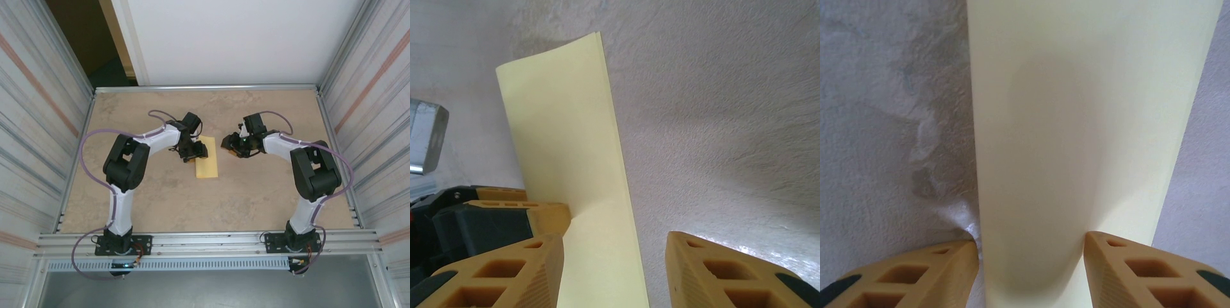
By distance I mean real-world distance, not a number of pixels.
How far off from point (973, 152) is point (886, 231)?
0.120 feet

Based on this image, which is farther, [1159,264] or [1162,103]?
[1162,103]

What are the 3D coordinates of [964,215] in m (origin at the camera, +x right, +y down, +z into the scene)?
(-0.019, 0.021, 0.083)

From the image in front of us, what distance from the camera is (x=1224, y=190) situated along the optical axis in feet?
0.42

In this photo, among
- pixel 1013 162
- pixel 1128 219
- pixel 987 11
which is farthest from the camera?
pixel 1128 219

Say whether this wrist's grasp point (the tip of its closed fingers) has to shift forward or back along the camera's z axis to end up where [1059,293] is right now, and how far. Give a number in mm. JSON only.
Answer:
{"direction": "forward", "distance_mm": 22}

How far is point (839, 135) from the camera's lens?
0.06 meters

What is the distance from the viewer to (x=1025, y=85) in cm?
7.1

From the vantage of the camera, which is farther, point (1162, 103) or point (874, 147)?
point (1162, 103)

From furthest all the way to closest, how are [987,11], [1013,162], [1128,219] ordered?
1. [1128,219]
2. [1013,162]
3. [987,11]

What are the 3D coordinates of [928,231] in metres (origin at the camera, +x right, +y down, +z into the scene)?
(-0.031, 0.026, 0.081)

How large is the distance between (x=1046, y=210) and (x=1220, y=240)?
130 millimetres

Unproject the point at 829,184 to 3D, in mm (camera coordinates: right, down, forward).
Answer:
(-51, 8, 65)

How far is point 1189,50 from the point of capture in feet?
0.28

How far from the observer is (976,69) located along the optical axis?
0.214 feet

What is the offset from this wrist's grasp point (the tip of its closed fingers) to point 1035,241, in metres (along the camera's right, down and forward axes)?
(0.004, 0.001, 0.004)

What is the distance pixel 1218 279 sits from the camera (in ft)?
0.19

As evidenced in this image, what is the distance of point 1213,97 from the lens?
0.322 feet

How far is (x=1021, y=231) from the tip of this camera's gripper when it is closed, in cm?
0.5

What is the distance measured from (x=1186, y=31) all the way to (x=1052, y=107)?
0.170 feet

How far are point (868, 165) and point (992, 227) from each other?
0.04 m

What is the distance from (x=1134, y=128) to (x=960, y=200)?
67mm

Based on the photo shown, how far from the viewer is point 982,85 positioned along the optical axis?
0.07 meters

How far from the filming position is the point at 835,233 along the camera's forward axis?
0.07m

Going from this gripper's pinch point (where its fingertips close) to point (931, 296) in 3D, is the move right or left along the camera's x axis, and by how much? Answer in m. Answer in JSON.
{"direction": "left", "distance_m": 0.023}

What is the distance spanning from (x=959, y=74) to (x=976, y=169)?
29 mm

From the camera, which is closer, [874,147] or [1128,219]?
[874,147]
